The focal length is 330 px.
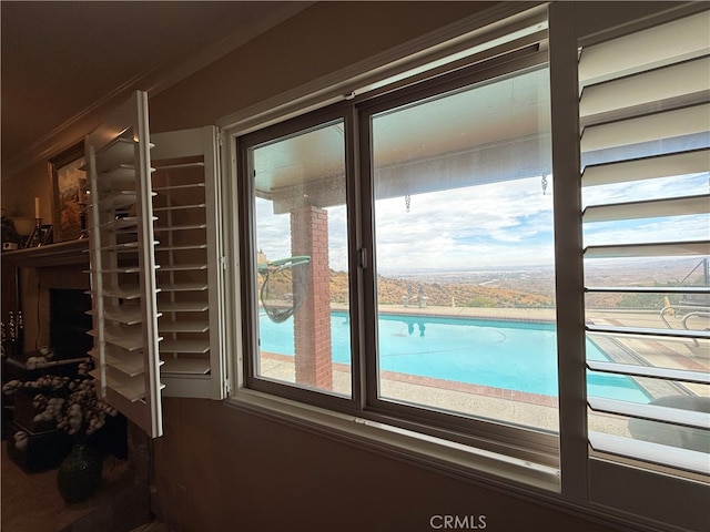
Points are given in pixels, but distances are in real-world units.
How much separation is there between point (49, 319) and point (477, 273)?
3.50 metres

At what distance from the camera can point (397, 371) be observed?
121 centimetres

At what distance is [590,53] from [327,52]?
33.0 inches

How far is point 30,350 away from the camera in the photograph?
3.10 m

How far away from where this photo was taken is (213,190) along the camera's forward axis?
141cm

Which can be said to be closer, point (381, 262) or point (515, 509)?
point (515, 509)

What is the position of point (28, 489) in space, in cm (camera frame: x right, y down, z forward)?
(-196, 134, 196)

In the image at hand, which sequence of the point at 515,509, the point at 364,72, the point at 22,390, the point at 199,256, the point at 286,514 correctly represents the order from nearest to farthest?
the point at 515,509 → the point at 364,72 → the point at 286,514 → the point at 199,256 → the point at 22,390

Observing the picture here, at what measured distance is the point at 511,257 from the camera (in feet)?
3.30

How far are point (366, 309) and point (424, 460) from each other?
52 cm

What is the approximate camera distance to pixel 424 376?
3.81ft

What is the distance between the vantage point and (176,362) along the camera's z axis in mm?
1553

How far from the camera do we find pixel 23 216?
313 cm

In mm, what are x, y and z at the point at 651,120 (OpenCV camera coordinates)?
(629, -309, 693)

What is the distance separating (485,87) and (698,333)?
2.77 ft

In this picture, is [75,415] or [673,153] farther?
[75,415]

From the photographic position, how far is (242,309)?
1575mm

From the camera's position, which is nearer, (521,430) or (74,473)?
(521,430)

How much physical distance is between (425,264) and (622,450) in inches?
27.3

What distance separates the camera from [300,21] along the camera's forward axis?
1271mm

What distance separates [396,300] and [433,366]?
261mm

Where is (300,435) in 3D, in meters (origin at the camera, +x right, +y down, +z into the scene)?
(-0.22, 0.66, 1.29)

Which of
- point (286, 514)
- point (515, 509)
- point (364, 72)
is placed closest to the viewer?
point (515, 509)
